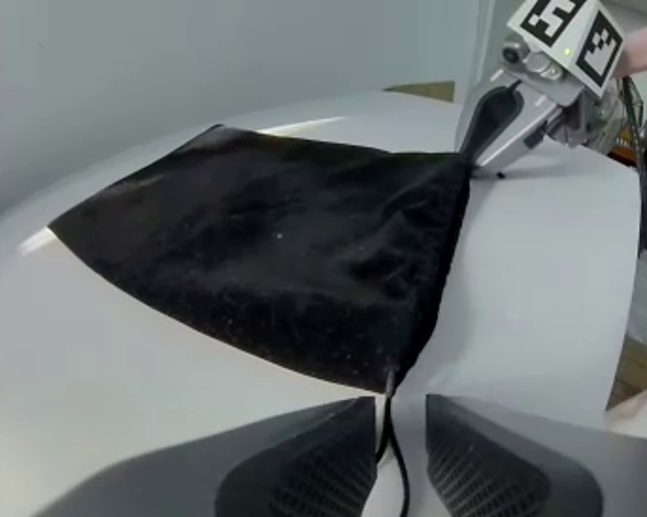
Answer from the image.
Looking at this photo, is point (593, 72) or point (553, 136) farther from where the picture was taken?
point (553, 136)
Need depth of point (291, 321) from the camera.
140 mm
How far is point (255, 289) away from point (238, 391)?
54 mm
Looking at this photo, what's the depth of point (563, 182)?
245 mm
Distance, point (593, 72) to point (623, 195)?
184 mm
How far is point (563, 182) away from point (553, 136)?
61 mm
